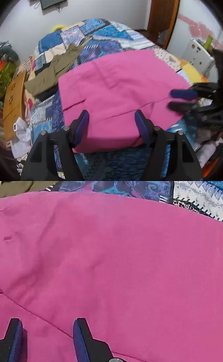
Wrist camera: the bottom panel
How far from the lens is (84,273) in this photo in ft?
0.52

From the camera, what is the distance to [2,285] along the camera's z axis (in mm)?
140

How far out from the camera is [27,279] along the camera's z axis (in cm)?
14.7

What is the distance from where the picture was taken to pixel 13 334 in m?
0.09

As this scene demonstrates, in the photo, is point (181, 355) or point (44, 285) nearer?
point (181, 355)

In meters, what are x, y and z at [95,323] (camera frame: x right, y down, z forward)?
(-0.010, 0.034, 0.132)

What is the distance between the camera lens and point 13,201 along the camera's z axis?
23.0cm

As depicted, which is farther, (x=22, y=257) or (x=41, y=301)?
(x=22, y=257)

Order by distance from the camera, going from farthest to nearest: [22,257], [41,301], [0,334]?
[22,257] → [41,301] → [0,334]

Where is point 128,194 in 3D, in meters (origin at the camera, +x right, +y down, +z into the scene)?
(0.035, -0.127, 0.329)

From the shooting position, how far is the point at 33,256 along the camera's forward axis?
0.16 metres

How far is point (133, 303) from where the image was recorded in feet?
0.47

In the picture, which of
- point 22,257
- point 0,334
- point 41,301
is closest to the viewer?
point 0,334

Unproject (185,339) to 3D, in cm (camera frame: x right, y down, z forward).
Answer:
(5.2, 4.3, 12.6)

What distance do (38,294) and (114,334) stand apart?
61 millimetres

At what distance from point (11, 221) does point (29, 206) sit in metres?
0.03

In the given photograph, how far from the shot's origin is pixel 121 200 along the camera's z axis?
0.711 ft

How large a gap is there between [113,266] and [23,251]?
79 mm

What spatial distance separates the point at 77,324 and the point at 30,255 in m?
0.09

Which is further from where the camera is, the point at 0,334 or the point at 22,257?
the point at 22,257

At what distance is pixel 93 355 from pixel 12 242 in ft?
0.47

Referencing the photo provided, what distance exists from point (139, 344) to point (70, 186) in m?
0.30

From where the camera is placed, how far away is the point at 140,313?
5.46 inches
